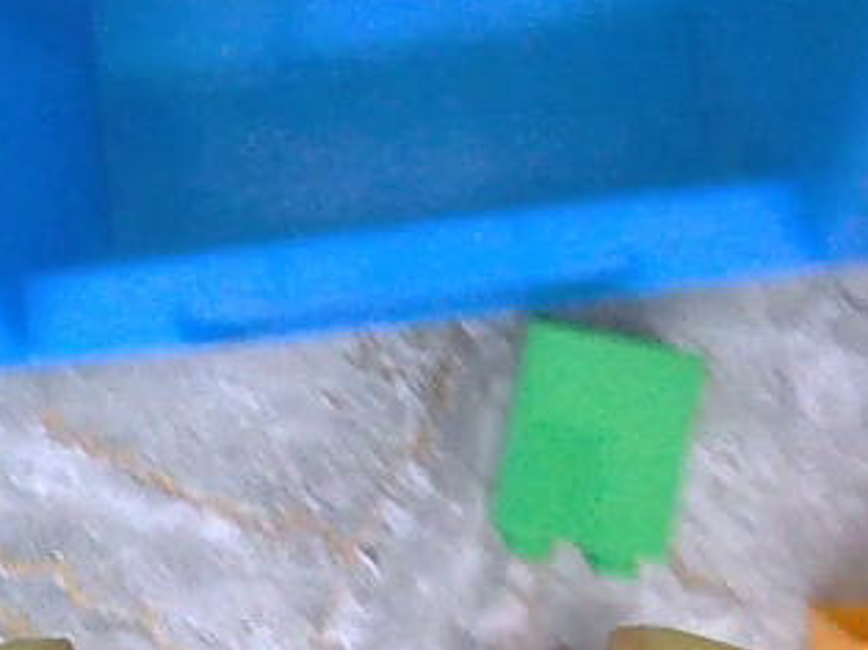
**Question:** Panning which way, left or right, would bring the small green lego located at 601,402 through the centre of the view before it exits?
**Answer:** Right.

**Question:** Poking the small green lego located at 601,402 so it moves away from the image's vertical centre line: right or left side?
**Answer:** Left.

